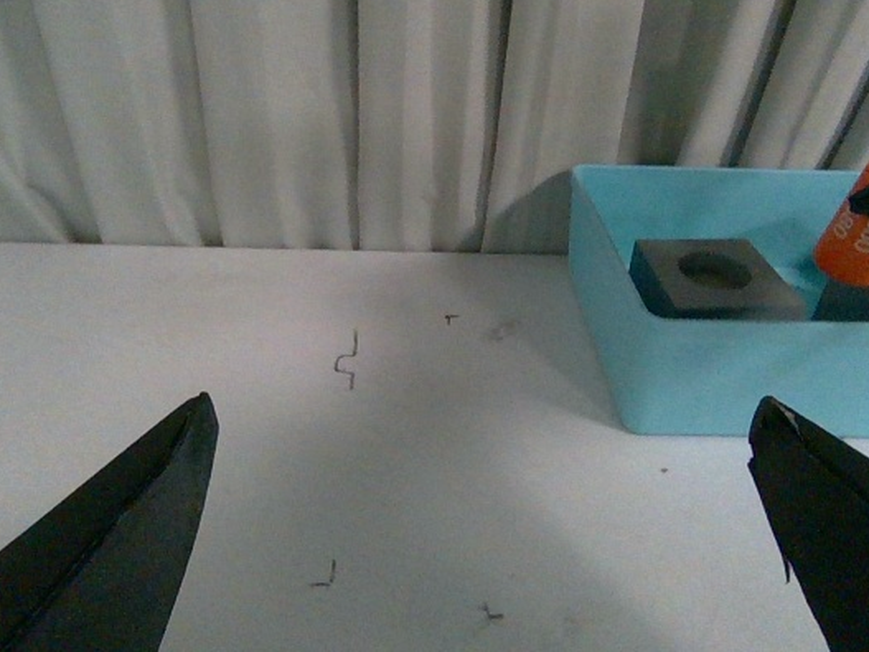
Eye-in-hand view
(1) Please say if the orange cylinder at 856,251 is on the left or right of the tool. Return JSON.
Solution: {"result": "right"}
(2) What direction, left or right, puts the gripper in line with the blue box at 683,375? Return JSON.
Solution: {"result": "right"}
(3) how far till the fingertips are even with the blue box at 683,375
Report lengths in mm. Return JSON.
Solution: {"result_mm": 243}
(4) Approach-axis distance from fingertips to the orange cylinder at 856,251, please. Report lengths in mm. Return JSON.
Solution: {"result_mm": 300}
